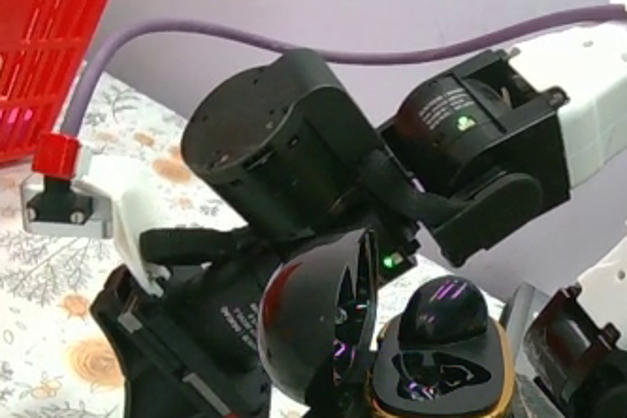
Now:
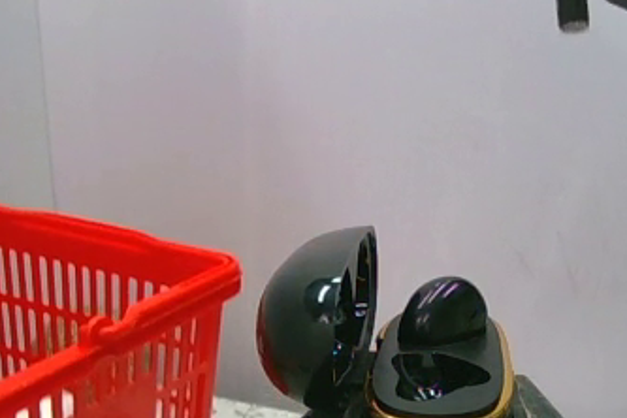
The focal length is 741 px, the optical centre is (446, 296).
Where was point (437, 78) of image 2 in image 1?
out of view
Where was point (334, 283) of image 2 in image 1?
moved
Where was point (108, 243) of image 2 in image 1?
out of view
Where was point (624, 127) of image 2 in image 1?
out of view
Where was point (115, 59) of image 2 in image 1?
out of view
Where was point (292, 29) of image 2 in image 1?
out of view
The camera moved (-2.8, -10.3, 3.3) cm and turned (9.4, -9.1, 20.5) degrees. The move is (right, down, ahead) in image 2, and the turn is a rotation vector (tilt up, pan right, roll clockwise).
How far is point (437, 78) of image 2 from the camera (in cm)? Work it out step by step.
Match in image 1: out of view, so can't triangulate
Estimated depth ≈ 70.0 cm
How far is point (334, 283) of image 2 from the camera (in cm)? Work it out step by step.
Match in image 1: it moved, so can't triangulate
Estimated depth ≈ 10.9 cm
